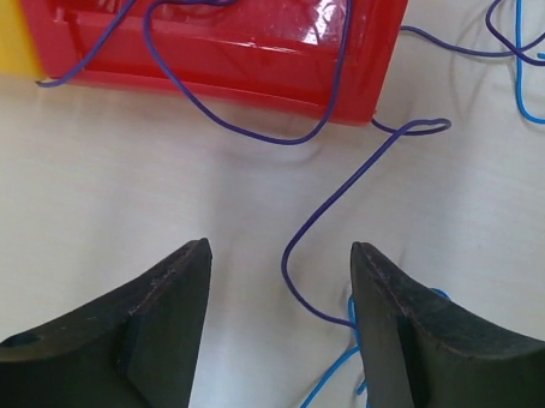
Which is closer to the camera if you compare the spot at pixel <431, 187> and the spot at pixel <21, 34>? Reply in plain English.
The spot at pixel <21, 34>, by the look of it.
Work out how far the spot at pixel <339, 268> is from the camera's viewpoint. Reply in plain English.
The spot at pixel <339, 268> sits about 19.6 centimetres away.
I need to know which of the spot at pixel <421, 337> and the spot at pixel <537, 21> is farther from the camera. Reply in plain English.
The farther one is the spot at pixel <537, 21>.
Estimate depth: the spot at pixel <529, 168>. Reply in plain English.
I'd estimate 19.3 centimetres.
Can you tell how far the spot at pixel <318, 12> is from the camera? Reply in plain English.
The depth is 19.7 centimetres.
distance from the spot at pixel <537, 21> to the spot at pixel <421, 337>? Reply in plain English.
Looks like 18.2 centimetres.
